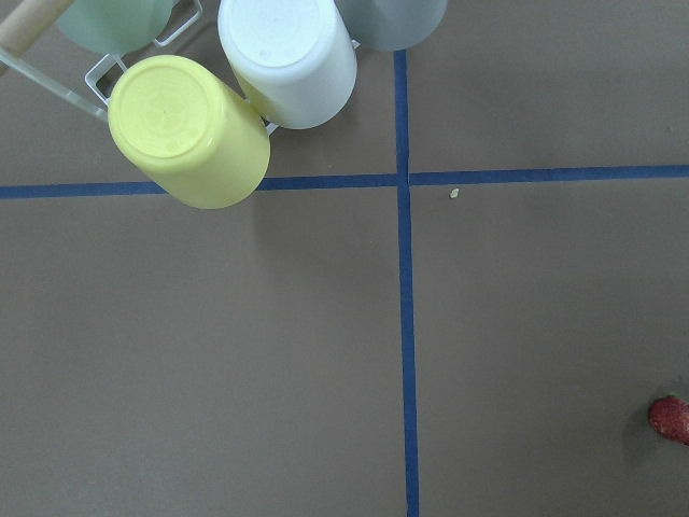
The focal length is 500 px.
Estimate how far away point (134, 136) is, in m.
0.234
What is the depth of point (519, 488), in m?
0.382
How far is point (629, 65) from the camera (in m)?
0.384
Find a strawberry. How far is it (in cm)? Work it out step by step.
Pixel: (669, 411)
Endpoints: (668, 396), (668, 438)
Span in the image = 438 - 396 = 42 px
True span: about 3.0 cm
Depth = focal length * true span / span in the image = 500 * 3.0 / 42 = 35.7 cm
